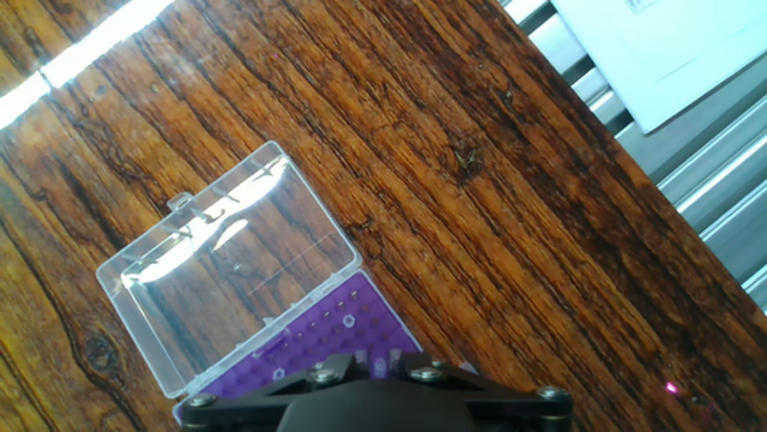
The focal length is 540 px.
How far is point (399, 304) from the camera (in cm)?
32.3
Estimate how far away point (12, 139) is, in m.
0.329
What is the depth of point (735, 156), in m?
0.325
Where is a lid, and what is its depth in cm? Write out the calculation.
Location: (209, 283)
Edges: (131, 333), (317, 201)
Size in pixels = √((317 - 131)² + (333 - 201)²) = 228 px
Real size ≈ 12.7 cm
Depth = focal length · real size / size in pixels = 540 · 12.7 / 228 = 30.1 cm
